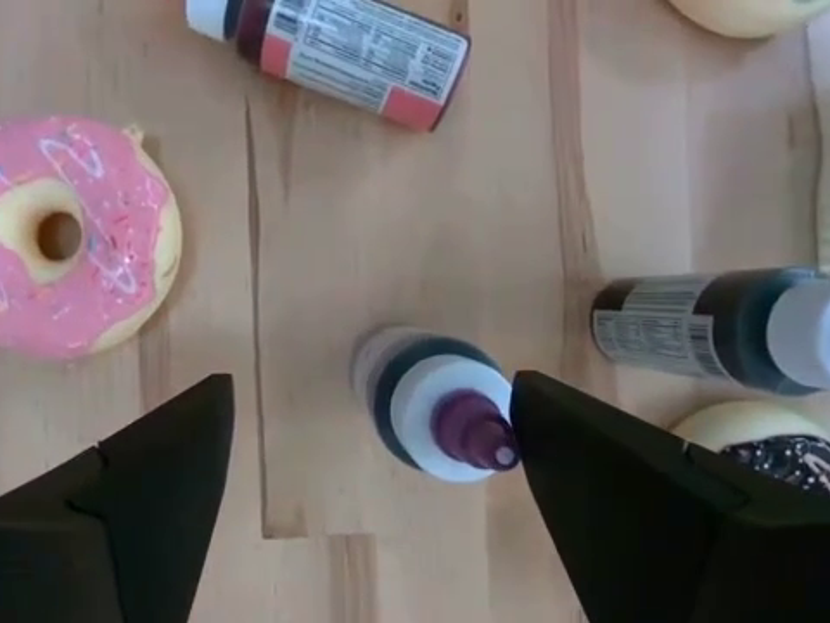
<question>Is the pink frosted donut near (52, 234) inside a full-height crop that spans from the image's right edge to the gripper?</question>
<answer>No</answer>
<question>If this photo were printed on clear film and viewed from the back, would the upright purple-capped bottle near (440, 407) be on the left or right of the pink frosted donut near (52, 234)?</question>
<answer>Left</answer>
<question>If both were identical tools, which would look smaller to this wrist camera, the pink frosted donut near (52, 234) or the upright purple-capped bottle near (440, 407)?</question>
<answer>The pink frosted donut</answer>
